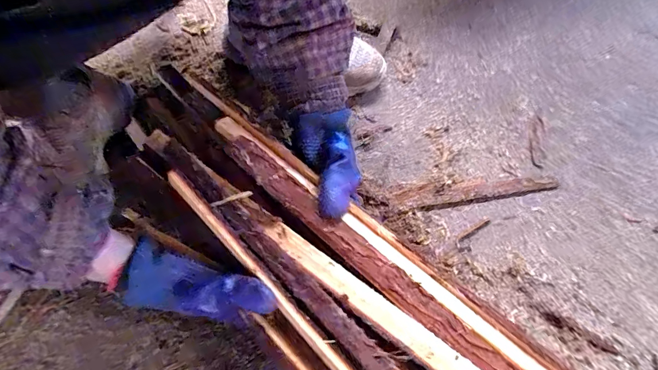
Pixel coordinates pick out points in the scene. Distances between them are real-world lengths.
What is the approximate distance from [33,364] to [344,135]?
1.302 ft

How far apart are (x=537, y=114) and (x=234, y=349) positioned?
0.471m

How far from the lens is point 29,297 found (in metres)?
0.397

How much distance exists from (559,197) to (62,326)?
578 millimetres

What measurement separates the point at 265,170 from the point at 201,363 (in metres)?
0.212

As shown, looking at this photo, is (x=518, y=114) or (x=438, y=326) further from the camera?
(x=518, y=114)

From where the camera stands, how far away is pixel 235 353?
367 mm

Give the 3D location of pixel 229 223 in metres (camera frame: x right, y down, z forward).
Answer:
(-0.083, 0.032, 0.301)

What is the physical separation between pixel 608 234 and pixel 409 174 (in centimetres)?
23.6

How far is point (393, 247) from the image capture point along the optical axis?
321 millimetres

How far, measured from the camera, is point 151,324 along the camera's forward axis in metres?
0.381

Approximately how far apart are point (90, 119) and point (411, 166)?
392 millimetres

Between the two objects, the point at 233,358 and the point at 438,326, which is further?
the point at 233,358

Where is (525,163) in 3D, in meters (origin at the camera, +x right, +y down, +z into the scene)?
(0.245, -0.027, 0.451)

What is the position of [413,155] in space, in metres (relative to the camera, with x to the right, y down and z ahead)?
(0.107, -0.037, 0.461)

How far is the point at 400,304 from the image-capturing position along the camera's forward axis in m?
0.301

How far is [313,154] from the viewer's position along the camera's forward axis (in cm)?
35.4

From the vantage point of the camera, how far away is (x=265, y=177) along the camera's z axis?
0.311 m

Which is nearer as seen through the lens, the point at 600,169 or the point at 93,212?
the point at 93,212

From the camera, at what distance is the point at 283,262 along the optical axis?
294 millimetres

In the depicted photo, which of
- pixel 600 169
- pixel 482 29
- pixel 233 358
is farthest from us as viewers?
pixel 482 29

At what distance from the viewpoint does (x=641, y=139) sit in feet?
1.535

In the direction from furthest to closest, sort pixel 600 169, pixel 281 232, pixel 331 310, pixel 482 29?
pixel 482 29
pixel 600 169
pixel 281 232
pixel 331 310
